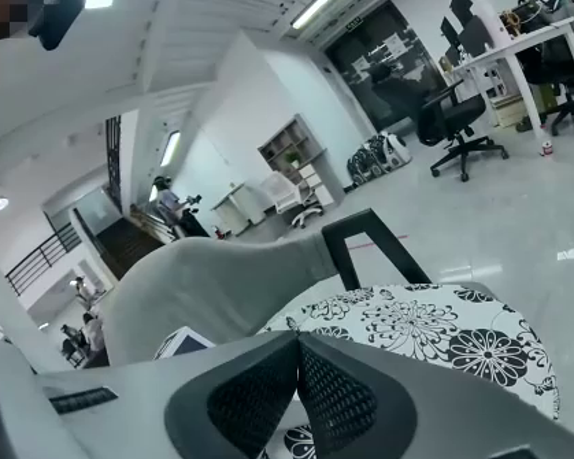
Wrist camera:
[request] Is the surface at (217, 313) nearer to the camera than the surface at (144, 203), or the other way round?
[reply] the surface at (217, 313)
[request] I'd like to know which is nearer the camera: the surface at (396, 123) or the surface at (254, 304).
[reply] the surface at (254, 304)
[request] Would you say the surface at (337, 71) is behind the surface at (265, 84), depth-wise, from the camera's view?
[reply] yes
